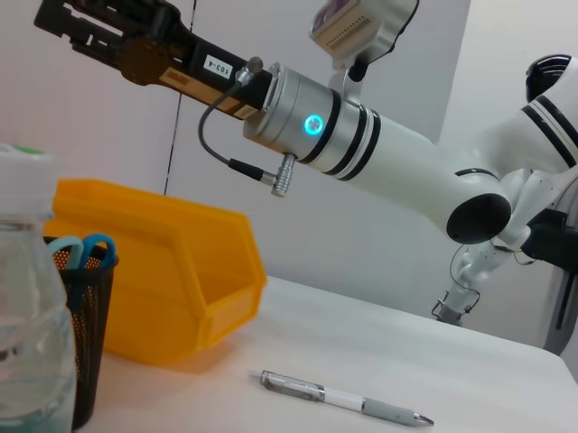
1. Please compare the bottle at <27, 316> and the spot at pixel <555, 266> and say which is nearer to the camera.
The bottle at <27, 316>
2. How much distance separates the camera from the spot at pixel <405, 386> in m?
0.50 metres
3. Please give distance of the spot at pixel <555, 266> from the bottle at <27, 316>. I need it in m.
2.15 metres
